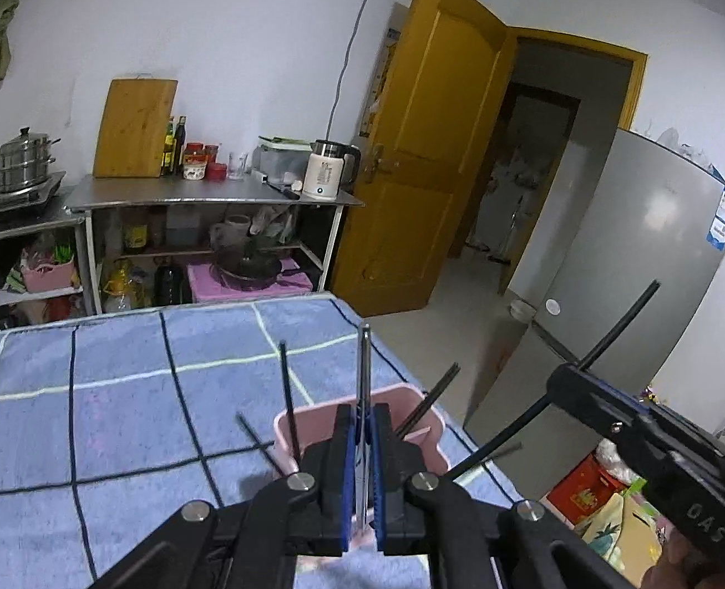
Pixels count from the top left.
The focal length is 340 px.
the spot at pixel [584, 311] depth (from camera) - 95 cm.
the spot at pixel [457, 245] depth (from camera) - 339 cm.
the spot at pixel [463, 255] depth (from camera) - 366 cm.
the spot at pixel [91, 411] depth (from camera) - 31 cm.
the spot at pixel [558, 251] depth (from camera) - 257 cm.
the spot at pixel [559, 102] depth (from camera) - 237 cm.
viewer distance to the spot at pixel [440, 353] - 192 cm.
